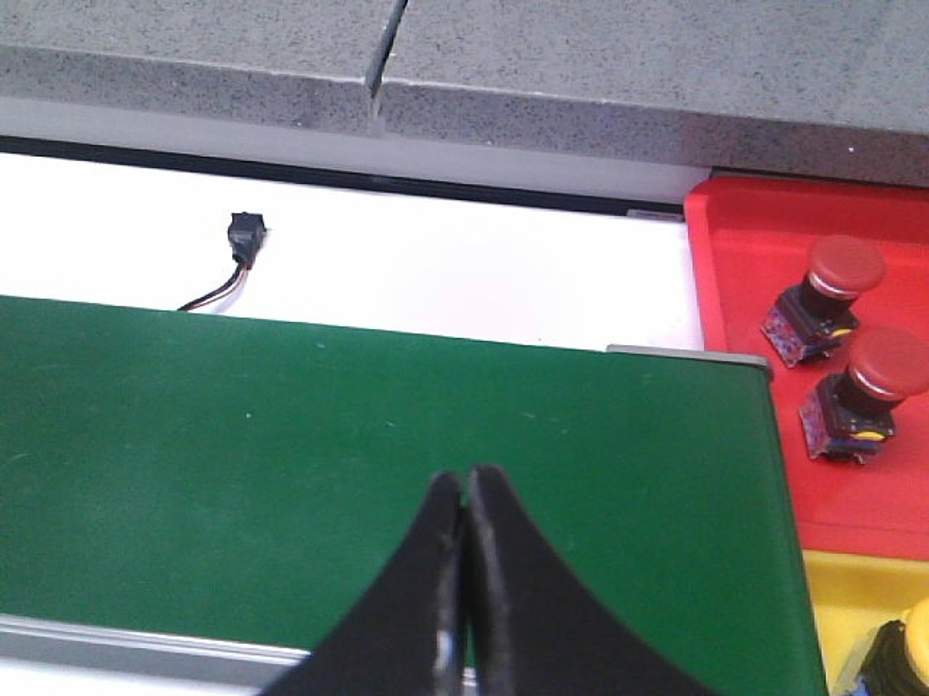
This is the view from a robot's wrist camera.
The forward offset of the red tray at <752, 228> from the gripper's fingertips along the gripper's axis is 387mm.
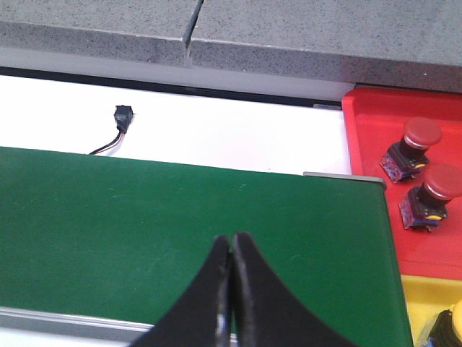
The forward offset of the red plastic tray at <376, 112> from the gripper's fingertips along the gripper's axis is 378mm.
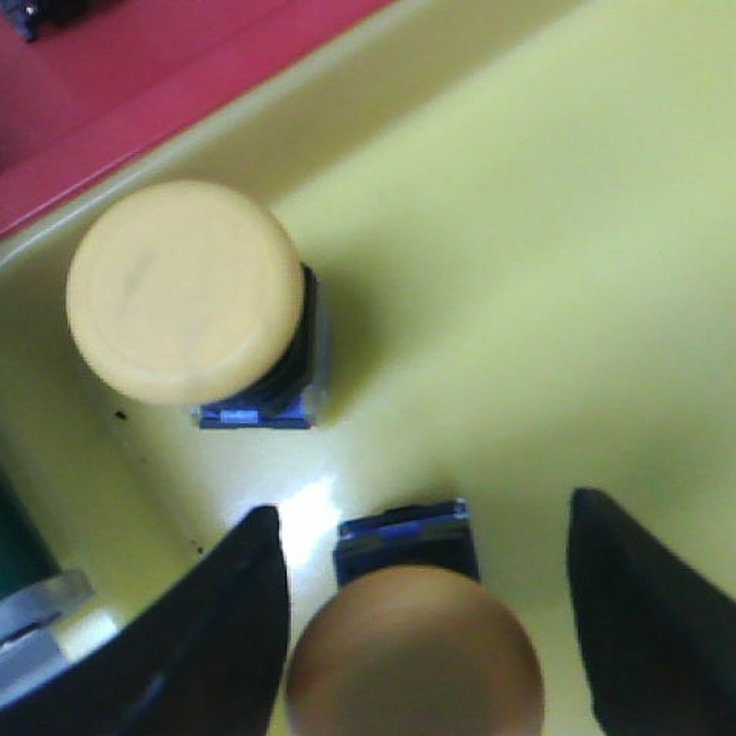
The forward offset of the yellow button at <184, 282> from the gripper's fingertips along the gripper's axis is 25mm.
